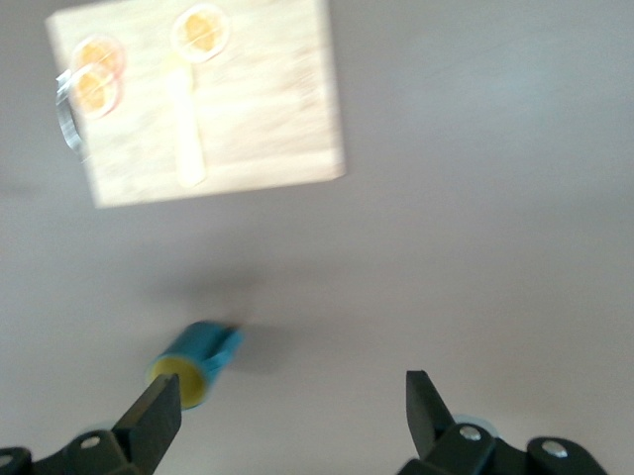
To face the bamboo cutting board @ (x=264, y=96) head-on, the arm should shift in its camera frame up.
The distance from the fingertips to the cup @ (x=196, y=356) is 35.3 centimeters.
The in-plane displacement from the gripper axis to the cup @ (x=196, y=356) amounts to 13.9 centimeters left and 12.2 centimeters down.
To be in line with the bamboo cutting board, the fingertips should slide 5.1 centimeters left.
